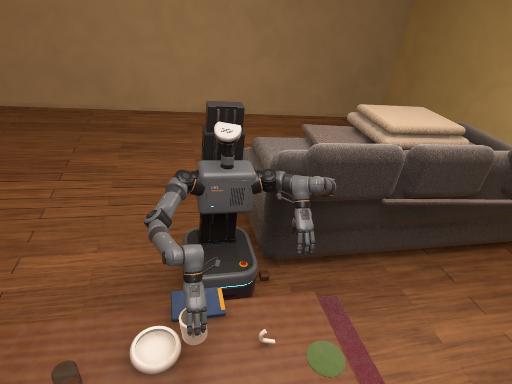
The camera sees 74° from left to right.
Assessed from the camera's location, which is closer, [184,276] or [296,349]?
[184,276]

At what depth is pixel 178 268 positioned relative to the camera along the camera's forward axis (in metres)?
2.215

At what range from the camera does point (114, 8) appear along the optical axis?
401.6 cm

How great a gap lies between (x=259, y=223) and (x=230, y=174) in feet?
2.366

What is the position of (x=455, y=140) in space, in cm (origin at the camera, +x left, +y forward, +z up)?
(-167.2, 286.3, 43.2)

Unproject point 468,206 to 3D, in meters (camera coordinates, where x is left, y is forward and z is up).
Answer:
(-1.489, 2.394, -0.102)

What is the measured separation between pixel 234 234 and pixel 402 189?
1098mm

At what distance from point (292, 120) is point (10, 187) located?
3548mm

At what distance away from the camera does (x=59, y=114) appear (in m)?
4.246

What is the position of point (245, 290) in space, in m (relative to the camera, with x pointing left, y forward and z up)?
(0.060, 1.954, -0.564)

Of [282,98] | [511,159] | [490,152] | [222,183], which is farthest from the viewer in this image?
[282,98]

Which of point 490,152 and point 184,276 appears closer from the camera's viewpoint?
point 184,276

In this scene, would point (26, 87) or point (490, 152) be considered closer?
point (490, 152)

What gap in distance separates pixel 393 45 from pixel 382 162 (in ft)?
12.794

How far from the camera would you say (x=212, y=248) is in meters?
2.040

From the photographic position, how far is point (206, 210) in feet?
5.654

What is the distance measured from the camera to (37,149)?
339.7 centimetres

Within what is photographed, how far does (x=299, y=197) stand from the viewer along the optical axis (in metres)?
1.318

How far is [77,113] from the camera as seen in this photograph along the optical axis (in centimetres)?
434.1

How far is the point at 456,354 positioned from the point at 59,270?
2357 millimetres

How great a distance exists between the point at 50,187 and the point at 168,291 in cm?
157.1

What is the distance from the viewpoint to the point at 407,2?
475.8cm

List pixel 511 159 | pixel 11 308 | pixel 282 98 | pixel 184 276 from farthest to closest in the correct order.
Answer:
pixel 282 98 > pixel 511 159 > pixel 11 308 > pixel 184 276
